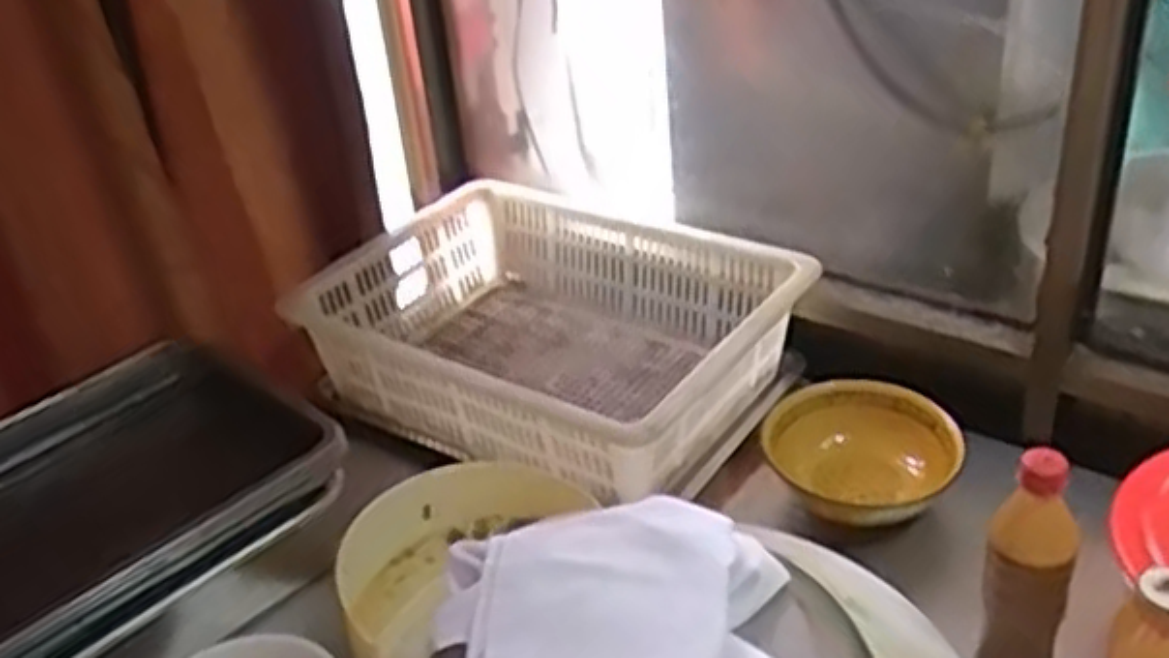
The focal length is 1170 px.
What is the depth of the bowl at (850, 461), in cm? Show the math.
Edge pixels: (762, 450), (966, 450)
Actual size ≈ 19.6 cm
Apparent size = 966 - 762 = 204 px
Distance from the camera = focal length * actual size / apparent size = 1170 * 19.6 / 204 = 112.4 cm
